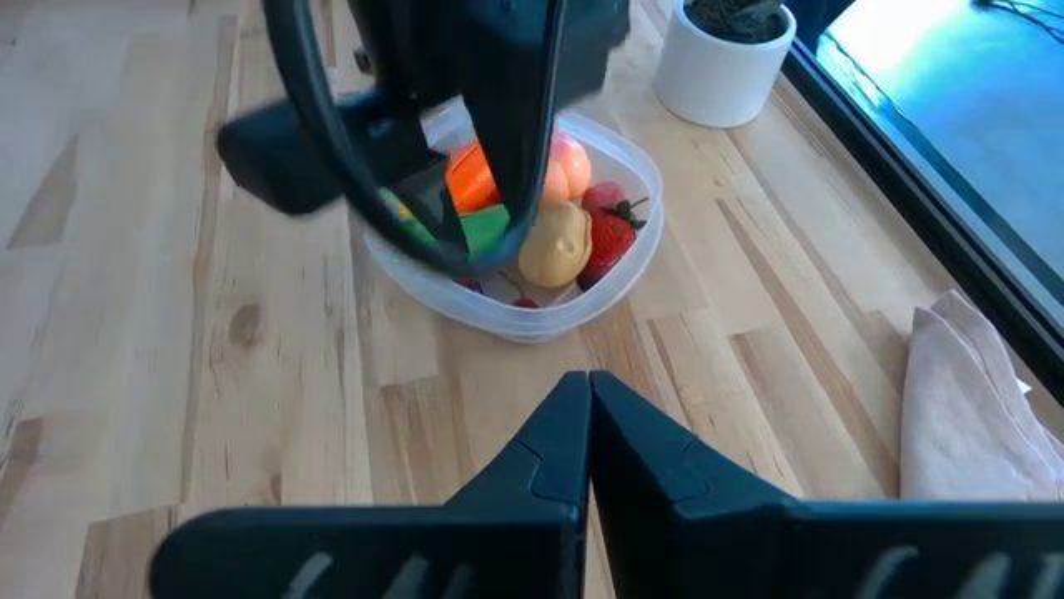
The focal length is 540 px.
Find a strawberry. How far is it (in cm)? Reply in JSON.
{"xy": [604, 193], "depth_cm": 37.6}
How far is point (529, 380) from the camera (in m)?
0.323
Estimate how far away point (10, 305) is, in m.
0.324
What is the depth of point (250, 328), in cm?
32.6
